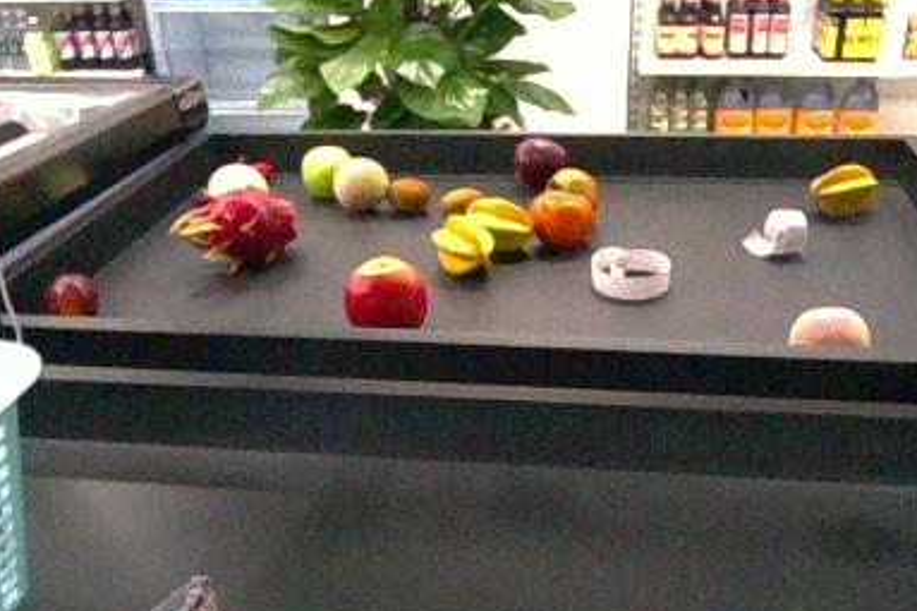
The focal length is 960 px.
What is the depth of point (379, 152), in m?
1.610
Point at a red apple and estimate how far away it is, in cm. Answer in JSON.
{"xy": [384, 291], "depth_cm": 104.9}
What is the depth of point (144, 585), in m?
0.730
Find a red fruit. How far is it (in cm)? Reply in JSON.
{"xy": [245, 226], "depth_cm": 121.2}
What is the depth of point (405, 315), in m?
1.062
